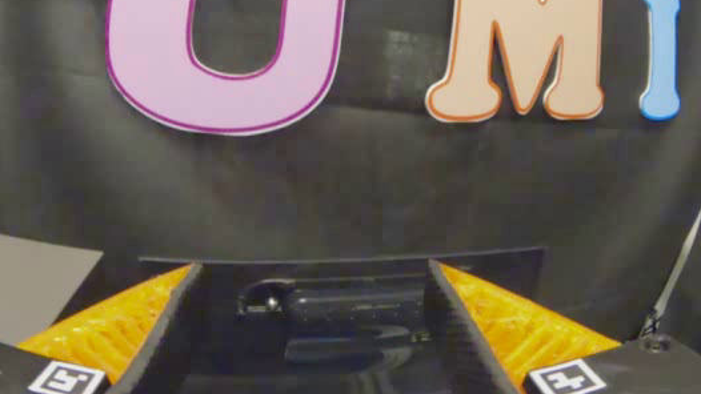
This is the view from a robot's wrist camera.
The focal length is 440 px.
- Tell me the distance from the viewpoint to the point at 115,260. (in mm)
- 476 millimeters
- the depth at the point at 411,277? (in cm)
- 33.7 centimeters
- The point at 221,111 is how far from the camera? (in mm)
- 439 millimeters
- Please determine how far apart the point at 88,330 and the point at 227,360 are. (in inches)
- 10.4 inches
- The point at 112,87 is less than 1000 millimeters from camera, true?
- Yep
